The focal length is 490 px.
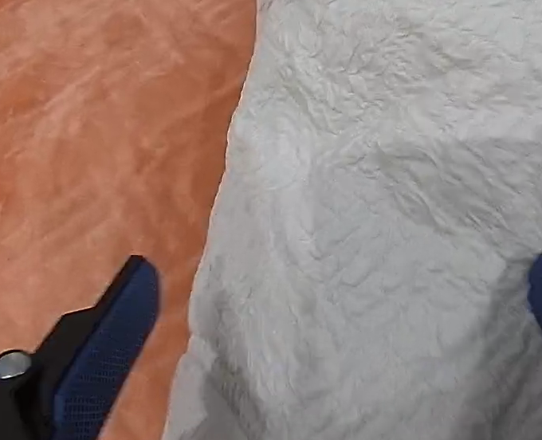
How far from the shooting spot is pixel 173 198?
28.2cm

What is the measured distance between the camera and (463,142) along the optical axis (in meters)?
0.115

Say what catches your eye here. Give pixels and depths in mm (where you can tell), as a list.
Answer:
- white quilted garment (469, 102)
- orange bed (22, 87): 338 mm

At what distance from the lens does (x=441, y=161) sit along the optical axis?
117mm

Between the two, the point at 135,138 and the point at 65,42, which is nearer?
the point at 135,138

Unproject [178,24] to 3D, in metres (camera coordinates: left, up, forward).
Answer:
(0.074, 0.144, 0.346)

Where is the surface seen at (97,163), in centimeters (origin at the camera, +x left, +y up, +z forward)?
(11.1, 3.2, 30.0)

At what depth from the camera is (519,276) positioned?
0.108 meters

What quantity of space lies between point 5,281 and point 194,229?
12.6 cm

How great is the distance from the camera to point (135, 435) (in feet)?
0.731

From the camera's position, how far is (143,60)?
334mm

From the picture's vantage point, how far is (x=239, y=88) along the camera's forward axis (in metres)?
0.310

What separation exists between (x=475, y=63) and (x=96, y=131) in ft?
0.850

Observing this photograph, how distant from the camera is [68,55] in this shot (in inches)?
13.65

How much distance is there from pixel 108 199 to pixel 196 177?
0.056 m

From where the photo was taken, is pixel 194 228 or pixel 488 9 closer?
pixel 488 9

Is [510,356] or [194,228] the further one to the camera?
[194,228]

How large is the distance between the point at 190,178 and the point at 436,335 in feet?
0.663
